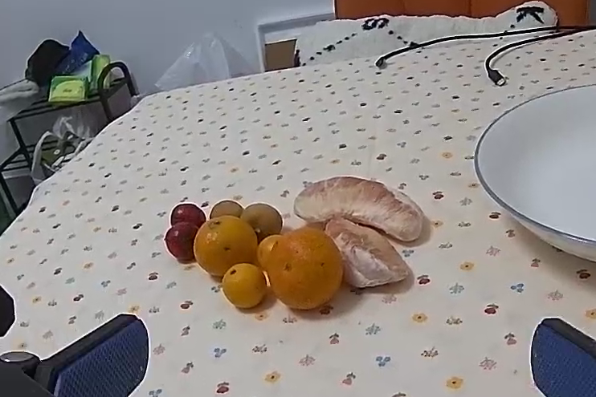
The orange at pixel (304, 265) is roughly 4cm across.
The distance from the camera to the orange at pixel (304, 265) is 31cm.
The black rack lies at roughly 191cm from the camera.
